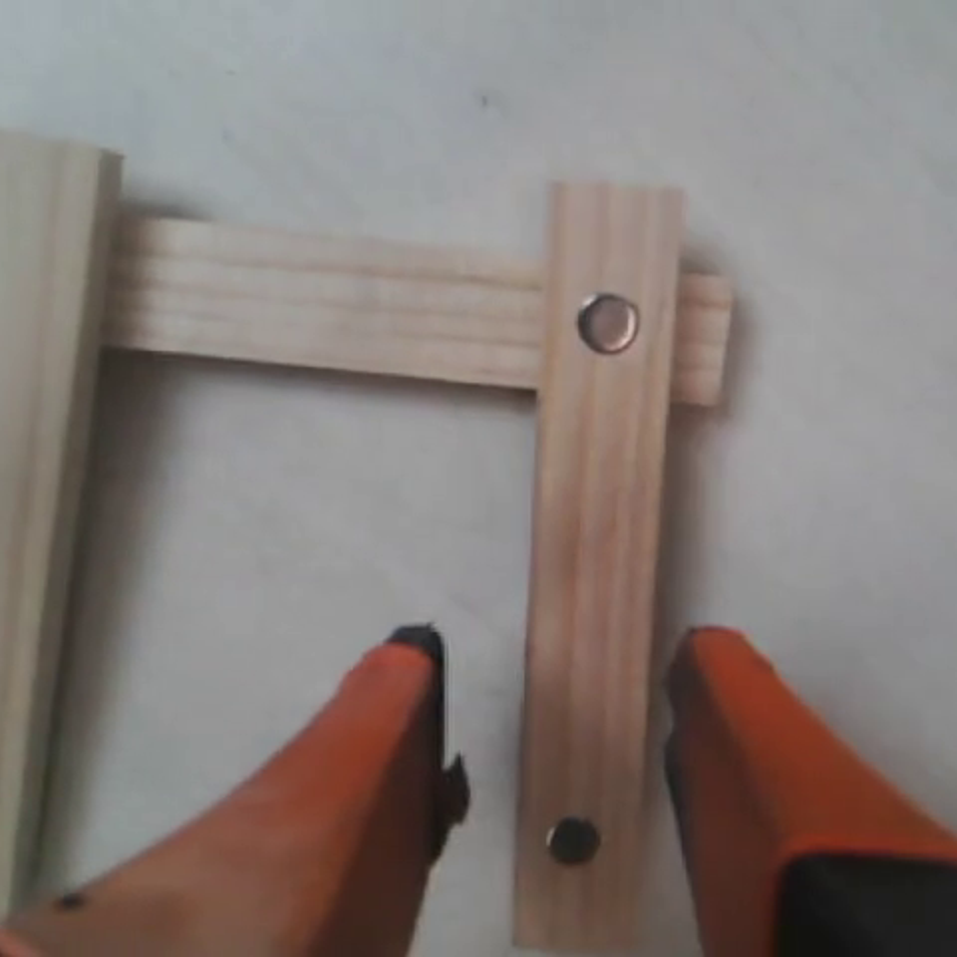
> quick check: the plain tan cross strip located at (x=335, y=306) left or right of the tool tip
Looks like left.
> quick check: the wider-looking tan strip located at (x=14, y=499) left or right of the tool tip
Looks like left.
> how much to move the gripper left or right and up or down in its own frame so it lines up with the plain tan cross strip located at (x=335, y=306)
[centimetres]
To line the gripper up with the plain tan cross strip located at (x=335, y=306) in its own frame, it should move 3.1 centimetres left and 4.2 centimetres up.
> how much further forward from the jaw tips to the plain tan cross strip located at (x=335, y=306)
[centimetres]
The plain tan cross strip located at (x=335, y=306) is 2.9 centimetres ahead.
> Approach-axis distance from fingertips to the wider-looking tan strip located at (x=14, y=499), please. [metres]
Estimated 0.018 metres.
